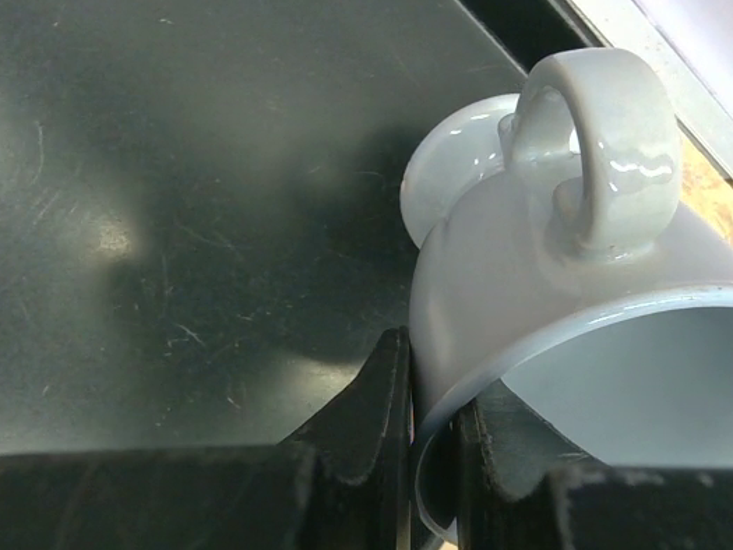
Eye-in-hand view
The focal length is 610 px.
Q: Is point (232, 367) less than 400 millimetres out from the lens? (yes/no)
A: yes
Q: what is distance of point (426, 52) to the camera
Reply in plain English.
A: Roughly 202 millimetres.
Q: how much further back is point (151, 191) compared to point (517, 458)
Reply in plain English.
A: 110 millimetres.
Q: Depth reading at point (393, 95)? Reply in plain English.
A: That's 200 millimetres.
Q: How far back from the lens is point (24, 395)? Reply in plain English.
A: Somewhere near 181 millimetres.
Q: distance camera point (339, 41)
Reply in plain English.
A: Maybe 193 millimetres.
